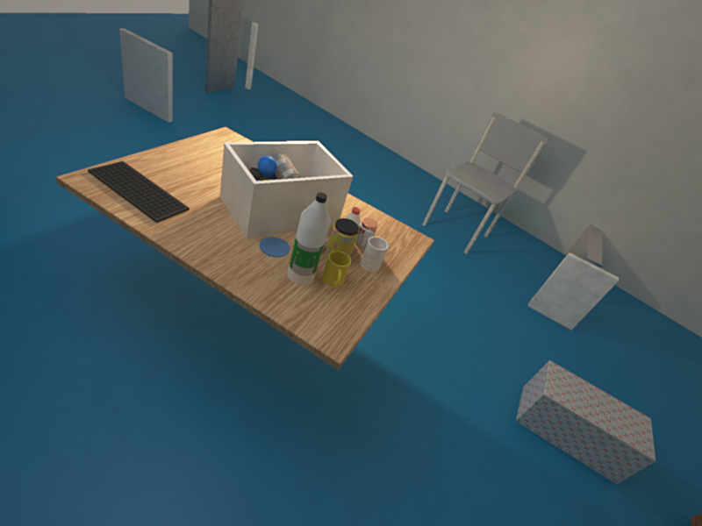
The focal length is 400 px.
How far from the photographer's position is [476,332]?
92.69 inches

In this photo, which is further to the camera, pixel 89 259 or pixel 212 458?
pixel 89 259

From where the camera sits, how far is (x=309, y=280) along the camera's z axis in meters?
1.286

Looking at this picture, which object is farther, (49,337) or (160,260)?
(160,260)

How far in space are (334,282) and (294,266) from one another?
143 millimetres

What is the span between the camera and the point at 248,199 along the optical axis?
4.278 feet

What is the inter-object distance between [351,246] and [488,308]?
149.6 cm

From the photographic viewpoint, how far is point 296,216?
1.442 metres

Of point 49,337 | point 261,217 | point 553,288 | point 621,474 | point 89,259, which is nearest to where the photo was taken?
point 261,217

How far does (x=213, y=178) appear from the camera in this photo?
5.263ft

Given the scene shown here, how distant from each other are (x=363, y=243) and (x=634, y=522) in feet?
5.484

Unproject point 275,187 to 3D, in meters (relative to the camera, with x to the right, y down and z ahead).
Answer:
(-0.244, -0.244, 1.300)

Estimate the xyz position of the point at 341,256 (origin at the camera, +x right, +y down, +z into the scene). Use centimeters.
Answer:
(-3.0, -2.2, 133.0)

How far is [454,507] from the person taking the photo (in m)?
1.568

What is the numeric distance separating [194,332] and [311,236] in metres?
0.981

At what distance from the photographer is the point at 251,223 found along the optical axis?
1350 millimetres

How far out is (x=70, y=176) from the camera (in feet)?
4.519
